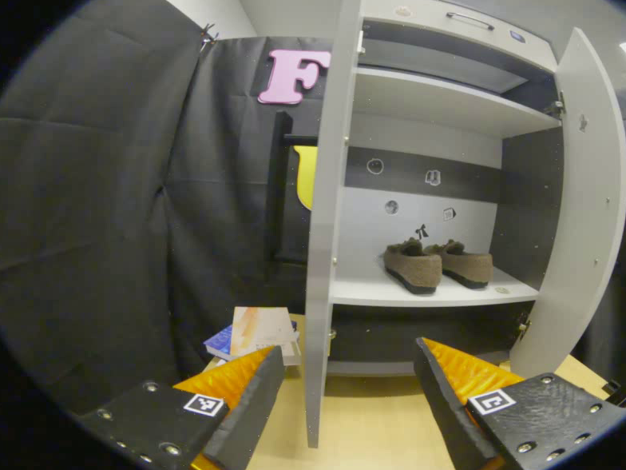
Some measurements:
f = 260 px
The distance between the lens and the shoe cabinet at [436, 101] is 41.8 cm.
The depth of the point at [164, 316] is 97.5 cm.
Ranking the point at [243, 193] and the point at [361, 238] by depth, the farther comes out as the point at [243, 193].
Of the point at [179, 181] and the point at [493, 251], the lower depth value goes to the point at [493, 251].
